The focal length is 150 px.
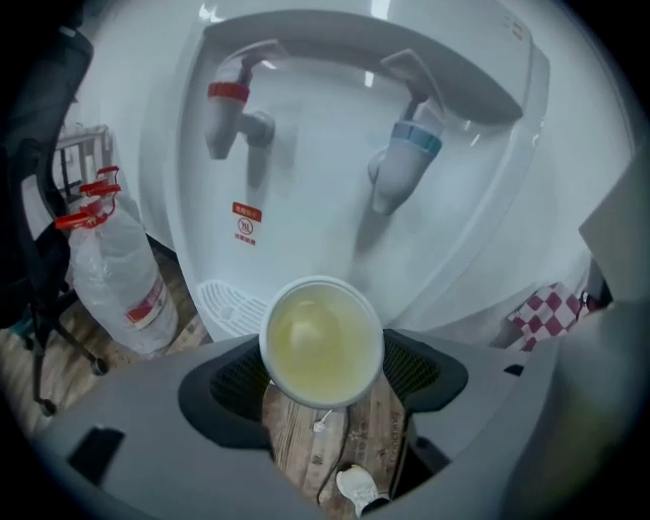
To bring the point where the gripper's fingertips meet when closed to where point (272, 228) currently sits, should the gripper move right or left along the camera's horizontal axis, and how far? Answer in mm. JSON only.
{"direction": "left", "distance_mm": 58}

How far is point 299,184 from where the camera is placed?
0.367 feet

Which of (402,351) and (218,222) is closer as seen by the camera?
(402,351)

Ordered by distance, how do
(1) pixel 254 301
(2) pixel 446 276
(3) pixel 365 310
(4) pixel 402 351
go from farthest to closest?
1. (1) pixel 254 301
2. (2) pixel 446 276
3. (3) pixel 365 310
4. (4) pixel 402 351

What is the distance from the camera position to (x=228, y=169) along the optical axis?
108 mm

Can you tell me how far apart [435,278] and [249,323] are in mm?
222

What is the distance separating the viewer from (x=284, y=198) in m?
0.120

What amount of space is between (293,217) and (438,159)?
118 mm

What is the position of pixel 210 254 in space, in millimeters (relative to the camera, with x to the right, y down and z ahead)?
(-139, -7, 159)

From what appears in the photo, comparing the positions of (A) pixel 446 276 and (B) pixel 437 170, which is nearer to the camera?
(B) pixel 437 170

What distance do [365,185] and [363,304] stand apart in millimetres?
86

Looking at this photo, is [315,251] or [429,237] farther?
[315,251]

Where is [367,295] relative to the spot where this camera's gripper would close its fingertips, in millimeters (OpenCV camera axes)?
(34, -17, 44)

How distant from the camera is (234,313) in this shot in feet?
0.578

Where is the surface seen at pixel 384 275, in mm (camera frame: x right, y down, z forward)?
(55, 15, 139)

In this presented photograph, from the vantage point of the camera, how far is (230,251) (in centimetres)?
15.7

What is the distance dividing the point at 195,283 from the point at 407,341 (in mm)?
249

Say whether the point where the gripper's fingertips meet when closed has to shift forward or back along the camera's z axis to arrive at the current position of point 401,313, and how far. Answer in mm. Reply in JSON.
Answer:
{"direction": "forward", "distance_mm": 51}

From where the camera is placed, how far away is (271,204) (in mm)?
125

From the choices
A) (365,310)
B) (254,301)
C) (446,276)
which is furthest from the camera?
(254,301)

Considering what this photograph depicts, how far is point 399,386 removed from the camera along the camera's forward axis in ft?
0.251

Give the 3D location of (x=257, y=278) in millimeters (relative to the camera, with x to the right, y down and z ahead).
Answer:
(-82, 23, 172)

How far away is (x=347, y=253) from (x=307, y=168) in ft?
0.256

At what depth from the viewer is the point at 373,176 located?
0.322 ft

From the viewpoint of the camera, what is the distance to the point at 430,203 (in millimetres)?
96

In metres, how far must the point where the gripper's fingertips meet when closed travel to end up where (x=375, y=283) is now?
0.061

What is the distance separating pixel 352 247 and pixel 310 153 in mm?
82
